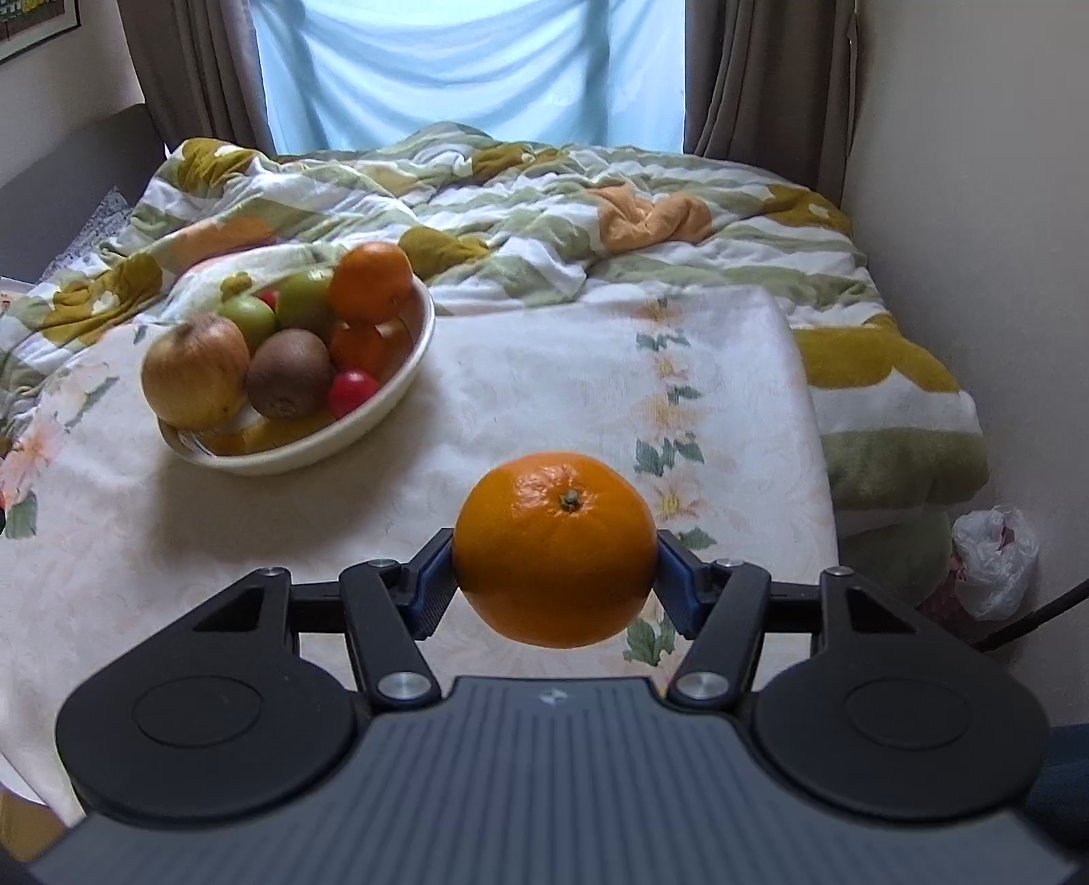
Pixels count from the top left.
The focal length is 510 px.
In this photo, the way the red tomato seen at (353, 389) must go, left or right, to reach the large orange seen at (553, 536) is right.
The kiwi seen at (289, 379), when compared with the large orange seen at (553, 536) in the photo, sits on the left.
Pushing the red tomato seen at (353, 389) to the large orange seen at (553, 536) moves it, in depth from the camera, closer
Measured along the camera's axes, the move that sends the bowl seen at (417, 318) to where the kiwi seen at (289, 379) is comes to 6.2 cm to the left, 4.0 cm down and 4.7 cm back.
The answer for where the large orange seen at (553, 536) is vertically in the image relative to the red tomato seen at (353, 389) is down.
